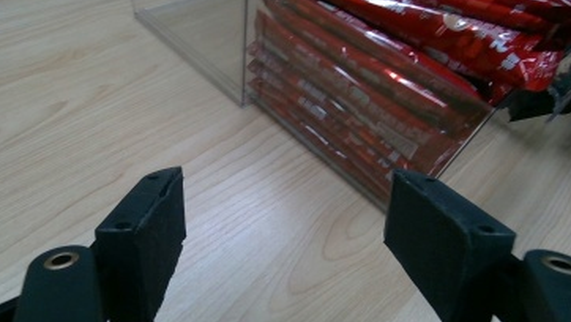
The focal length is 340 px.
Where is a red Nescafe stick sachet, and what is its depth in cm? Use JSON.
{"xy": [485, 46], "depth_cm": 15.2}
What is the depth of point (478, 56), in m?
0.155
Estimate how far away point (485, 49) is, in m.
0.152
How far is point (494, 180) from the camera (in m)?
0.245
